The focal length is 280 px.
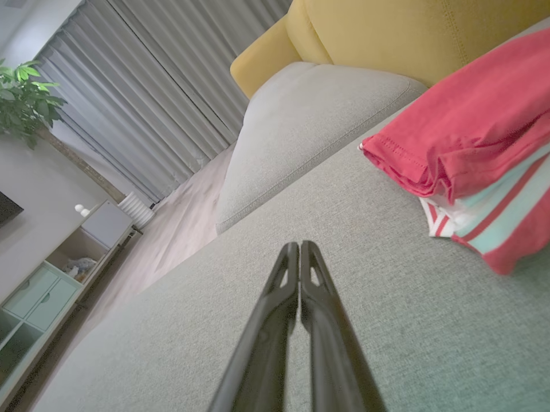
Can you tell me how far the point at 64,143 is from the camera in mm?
3118

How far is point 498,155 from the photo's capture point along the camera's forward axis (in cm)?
13.0

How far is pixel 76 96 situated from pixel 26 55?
0.594 metres

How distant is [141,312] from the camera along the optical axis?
421mm

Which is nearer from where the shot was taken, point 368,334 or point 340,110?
point 368,334

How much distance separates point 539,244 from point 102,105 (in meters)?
4.260

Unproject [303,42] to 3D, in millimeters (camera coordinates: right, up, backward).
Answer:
(182, 1010, -1812)

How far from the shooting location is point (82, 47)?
3315 millimetres

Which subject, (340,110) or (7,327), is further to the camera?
(7,327)

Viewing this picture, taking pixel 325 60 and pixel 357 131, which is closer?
pixel 357 131

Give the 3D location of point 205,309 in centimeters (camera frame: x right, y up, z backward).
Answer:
(-7.3, -10.9, -29.4)

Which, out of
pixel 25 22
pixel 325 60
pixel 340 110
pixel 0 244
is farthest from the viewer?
pixel 25 22

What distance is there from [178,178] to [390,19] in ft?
12.225

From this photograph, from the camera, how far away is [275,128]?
0.805 meters

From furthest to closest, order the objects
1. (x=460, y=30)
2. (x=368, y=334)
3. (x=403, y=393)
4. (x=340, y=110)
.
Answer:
(x=340, y=110) > (x=460, y=30) > (x=368, y=334) > (x=403, y=393)

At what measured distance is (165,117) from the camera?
365.2cm

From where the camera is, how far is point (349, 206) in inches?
10.32

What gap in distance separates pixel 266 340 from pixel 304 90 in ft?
3.410

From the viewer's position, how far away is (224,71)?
3.443 metres

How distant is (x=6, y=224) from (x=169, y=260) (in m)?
1.562

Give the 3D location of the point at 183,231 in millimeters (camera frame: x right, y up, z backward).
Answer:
(-674, -192, -2139)

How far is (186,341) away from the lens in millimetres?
273

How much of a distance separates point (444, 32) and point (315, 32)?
45.94 inches
